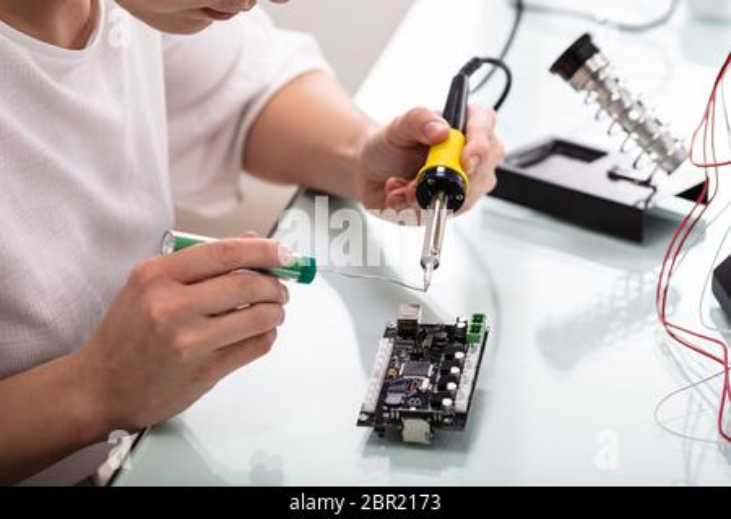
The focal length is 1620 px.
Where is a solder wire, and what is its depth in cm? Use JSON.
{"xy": [374, 278], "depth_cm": 123.1}
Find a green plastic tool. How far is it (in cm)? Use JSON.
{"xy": [288, 271], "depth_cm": 107.2}
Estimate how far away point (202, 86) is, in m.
1.459
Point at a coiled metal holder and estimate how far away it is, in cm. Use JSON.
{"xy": [619, 106], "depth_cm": 126.3}
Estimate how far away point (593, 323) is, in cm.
116.8
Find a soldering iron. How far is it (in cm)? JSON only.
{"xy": [447, 166], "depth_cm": 117.1}
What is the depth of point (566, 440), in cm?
105.7
